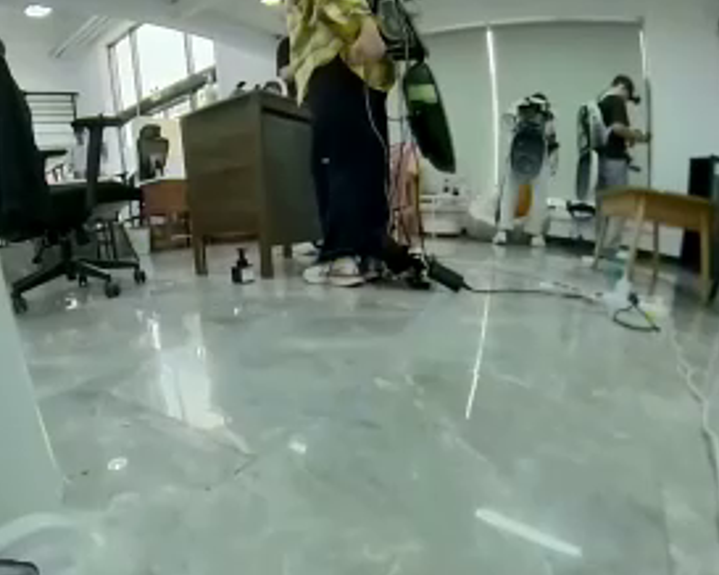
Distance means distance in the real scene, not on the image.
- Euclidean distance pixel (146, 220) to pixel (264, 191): 3.01 m
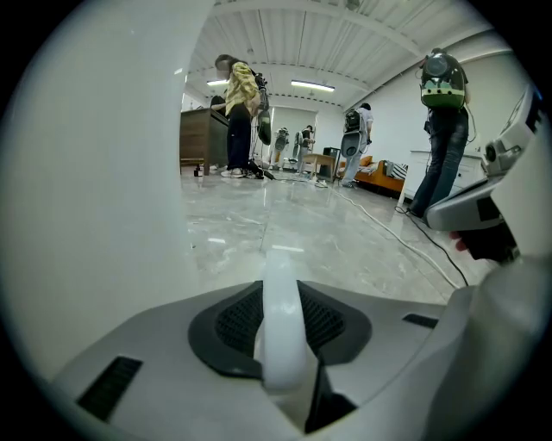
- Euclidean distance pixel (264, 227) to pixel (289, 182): 1.10 m
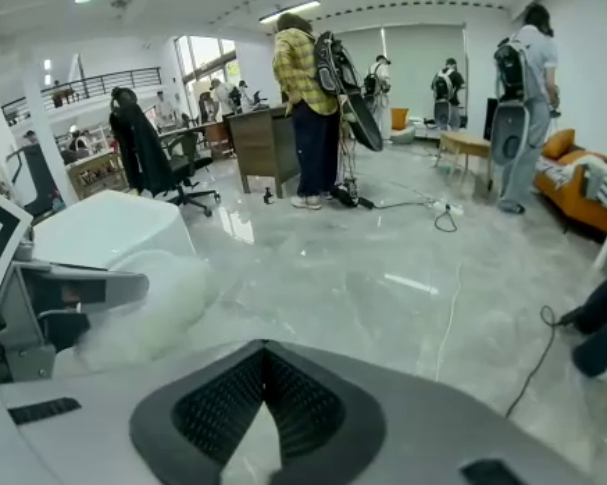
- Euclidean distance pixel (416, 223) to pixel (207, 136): 4.07 m
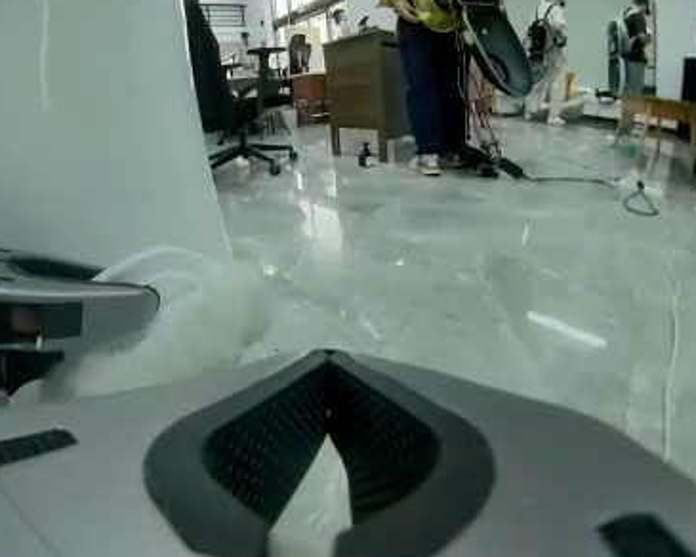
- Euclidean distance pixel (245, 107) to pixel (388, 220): 1.07 m
